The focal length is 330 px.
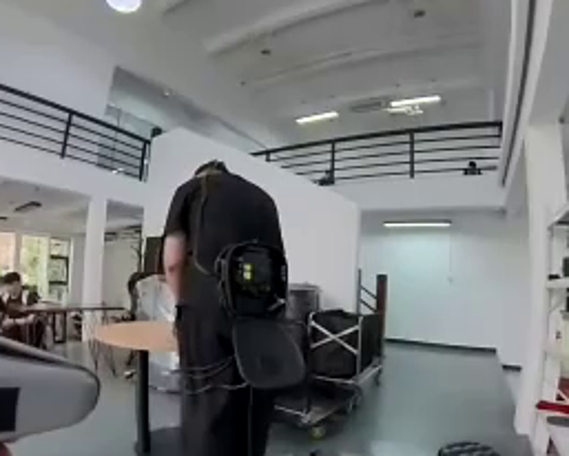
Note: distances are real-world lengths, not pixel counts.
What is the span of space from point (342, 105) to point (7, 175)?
245.82 inches

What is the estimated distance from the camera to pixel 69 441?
1.642m

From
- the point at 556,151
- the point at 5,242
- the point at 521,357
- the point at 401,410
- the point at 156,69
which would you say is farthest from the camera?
the point at 5,242

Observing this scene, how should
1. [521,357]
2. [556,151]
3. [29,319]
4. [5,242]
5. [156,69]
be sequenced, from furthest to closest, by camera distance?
[5,242]
[156,69]
[521,357]
[29,319]
[556,151]

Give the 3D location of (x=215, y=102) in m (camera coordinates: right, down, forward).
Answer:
(-1.384, -2.538, 6.732)

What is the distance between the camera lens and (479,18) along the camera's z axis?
439.6 centimetres

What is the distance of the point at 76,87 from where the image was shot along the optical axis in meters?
4.889

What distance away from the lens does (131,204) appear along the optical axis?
5.673 meters

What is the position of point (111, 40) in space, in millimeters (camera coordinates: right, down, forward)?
(-2745, -3052, 4921)

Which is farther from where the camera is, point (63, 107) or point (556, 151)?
point (63, 107)

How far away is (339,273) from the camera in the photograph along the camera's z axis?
11.598 feet

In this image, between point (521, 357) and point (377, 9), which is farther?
point (377, 9)

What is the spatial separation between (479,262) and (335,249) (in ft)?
9.254

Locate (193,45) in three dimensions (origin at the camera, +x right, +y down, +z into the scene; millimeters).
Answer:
(-1720, -3480, 6100)

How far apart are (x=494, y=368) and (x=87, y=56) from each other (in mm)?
7672

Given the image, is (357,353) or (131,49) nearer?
(357,353)

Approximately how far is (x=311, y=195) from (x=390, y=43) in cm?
363.5

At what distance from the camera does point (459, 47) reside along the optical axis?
16.741 ft

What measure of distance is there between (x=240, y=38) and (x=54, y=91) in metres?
3.136

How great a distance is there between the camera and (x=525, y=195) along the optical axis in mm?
3619

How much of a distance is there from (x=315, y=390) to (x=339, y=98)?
20.894 feet

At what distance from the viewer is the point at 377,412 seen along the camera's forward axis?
2.347 m

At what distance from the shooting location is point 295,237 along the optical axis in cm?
367.9
